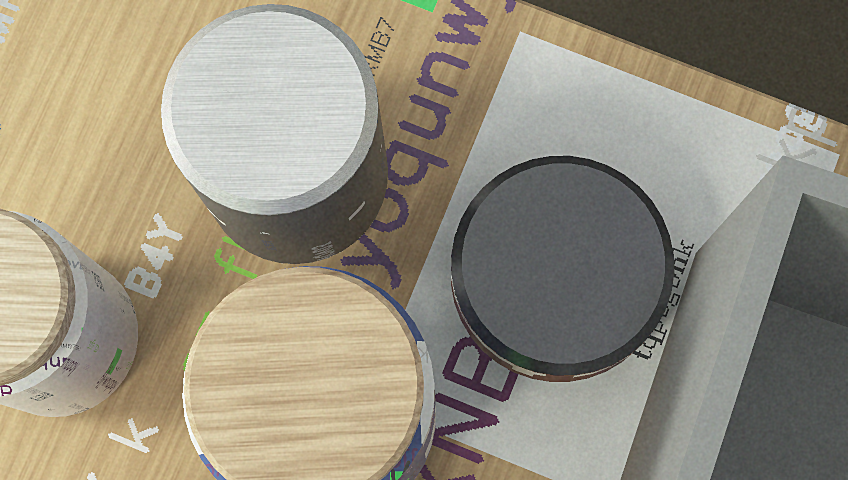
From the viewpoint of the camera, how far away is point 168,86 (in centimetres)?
55.5

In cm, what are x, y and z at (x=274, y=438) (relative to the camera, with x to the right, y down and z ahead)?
(-4.6, 6.1, 50.0)

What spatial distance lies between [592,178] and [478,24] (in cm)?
9.1

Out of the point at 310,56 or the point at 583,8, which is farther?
the point at 583,8

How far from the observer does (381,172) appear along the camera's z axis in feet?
2.012

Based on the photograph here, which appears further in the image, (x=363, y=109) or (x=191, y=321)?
(x=191, y=321)

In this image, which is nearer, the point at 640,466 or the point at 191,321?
the point at 640,466

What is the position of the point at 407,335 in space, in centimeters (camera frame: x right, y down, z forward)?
(-0.5, 3.0, 50.6)

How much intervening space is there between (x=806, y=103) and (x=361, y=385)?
898 millimetres

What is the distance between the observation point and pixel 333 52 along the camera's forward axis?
1.818 feet

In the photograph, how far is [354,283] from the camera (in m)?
0.508

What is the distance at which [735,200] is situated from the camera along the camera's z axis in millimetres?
655

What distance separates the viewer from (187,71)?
55.3cm

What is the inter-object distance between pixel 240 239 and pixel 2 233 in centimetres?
10.9

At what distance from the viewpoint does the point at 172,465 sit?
0.639 m

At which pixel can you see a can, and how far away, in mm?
(561, 268), 616 mm

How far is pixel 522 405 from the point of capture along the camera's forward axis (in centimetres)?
64.2

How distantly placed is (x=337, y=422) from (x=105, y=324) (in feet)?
0.398
